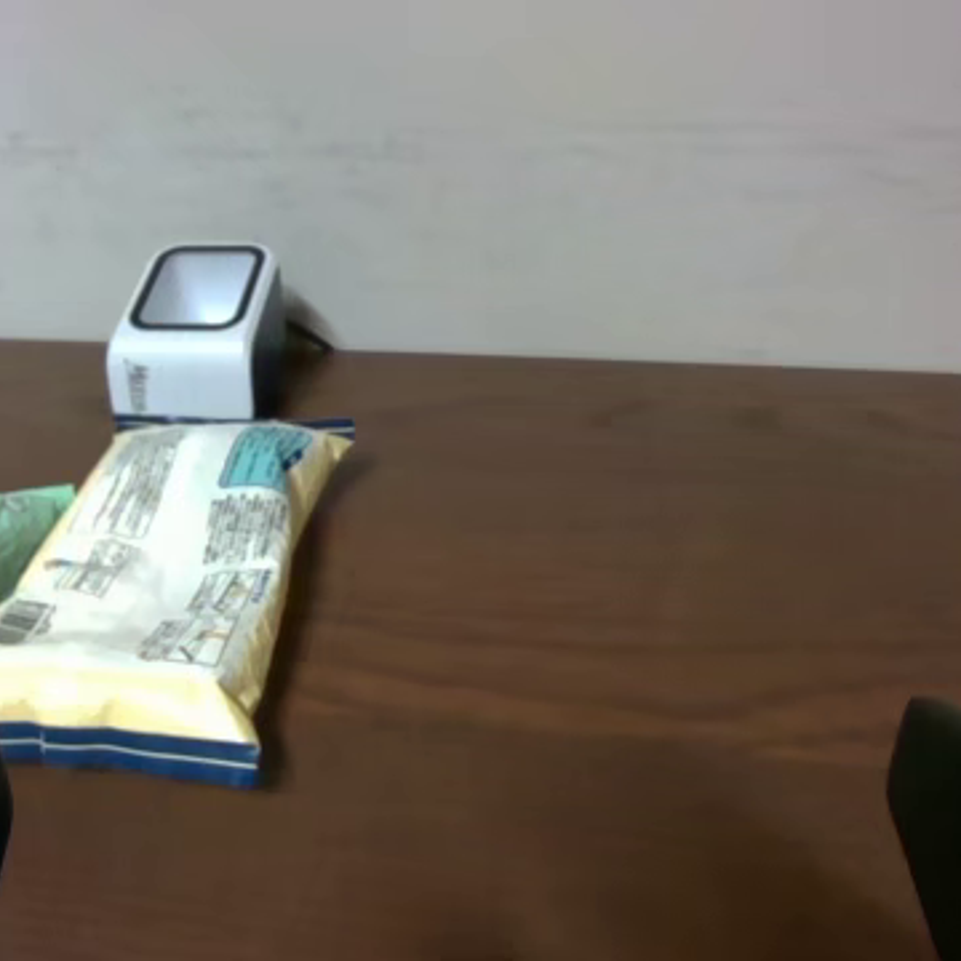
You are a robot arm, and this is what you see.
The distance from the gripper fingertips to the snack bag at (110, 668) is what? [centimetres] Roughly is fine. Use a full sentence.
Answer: Right now, the snack bag at (110, 668) is 23 cm from the gripper tips.
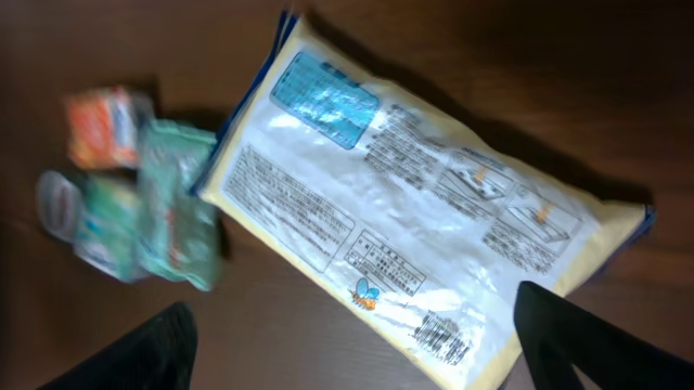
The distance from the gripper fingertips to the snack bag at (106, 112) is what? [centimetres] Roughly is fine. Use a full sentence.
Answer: Right now, the snack bag at (106, 112) is 27 cm from the gripper tips.
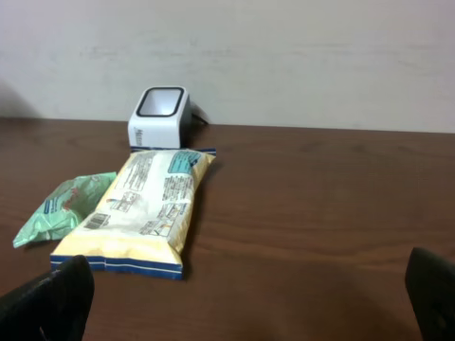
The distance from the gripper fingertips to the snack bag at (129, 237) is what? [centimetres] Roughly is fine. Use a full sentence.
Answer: Right now, the snack bag at (129, 237) is 23 cm from the gripper tips.
